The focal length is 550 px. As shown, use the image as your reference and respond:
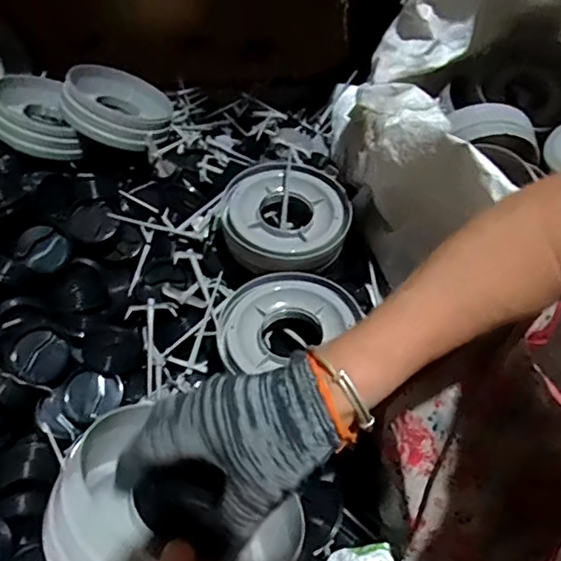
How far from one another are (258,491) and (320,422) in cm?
5.4

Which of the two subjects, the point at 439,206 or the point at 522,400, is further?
the point at 439,206

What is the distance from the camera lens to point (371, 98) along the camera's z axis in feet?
2.29

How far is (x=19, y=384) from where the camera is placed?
61.2 cm

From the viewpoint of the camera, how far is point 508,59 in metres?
0.81

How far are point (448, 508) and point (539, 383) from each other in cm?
12.9

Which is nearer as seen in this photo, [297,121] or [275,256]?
[275,256]

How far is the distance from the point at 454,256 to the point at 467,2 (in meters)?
0.78

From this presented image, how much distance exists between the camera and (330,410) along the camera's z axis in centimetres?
31.4

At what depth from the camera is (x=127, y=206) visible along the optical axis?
31.12 inches

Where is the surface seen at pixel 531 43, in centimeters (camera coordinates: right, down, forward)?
(36.2, -34.3, 78.9)

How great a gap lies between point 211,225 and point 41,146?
11.21 inches

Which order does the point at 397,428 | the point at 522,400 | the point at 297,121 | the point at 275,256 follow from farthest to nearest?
the point at 297,121 > the point at 275,256 > the point at 397,428 > the point at 522,400

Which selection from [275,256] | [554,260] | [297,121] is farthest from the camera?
[297,121]

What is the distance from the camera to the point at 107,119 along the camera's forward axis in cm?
79.6

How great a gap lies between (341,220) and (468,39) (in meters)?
0.32

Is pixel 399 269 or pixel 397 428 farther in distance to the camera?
pixel 399 269

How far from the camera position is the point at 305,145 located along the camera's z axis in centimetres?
89.1

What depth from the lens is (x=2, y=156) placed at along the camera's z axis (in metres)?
0.77

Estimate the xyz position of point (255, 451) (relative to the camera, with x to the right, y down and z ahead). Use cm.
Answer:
(-1.4, 9.7, 31.0)

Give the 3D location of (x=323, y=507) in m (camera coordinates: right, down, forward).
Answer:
(0.047, 0.251, 0.605)

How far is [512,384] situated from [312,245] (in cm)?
30.5

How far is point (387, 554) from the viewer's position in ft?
1.71
